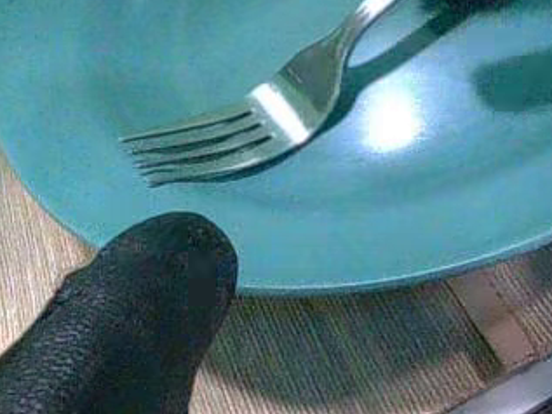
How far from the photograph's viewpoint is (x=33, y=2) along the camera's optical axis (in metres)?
0.220

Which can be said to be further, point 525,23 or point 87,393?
point 525,23

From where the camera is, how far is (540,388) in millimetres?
141

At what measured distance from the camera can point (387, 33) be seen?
0.630 feet

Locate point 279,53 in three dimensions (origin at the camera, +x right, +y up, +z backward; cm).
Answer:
(0.1, 4.4, -20.6)

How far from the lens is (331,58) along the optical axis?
184 millimetres

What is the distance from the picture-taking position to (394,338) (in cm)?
15.7

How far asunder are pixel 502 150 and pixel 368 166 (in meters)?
0.033

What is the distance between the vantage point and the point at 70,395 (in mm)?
66

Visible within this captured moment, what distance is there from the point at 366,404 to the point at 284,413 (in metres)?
0.019

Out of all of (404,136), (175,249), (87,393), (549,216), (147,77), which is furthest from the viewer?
(147,77)

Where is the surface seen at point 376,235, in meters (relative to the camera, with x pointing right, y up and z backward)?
(0.021, -0.006, -0.147)

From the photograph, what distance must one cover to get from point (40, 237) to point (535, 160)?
13.9cm

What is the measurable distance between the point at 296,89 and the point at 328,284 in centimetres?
7.0

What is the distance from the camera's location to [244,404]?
0.166 meters

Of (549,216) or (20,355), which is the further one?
(549,216)

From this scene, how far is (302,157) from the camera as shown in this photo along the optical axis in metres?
0.180

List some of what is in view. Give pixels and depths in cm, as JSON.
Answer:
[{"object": "silver fork", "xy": [282, 101], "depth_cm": 18.7}]
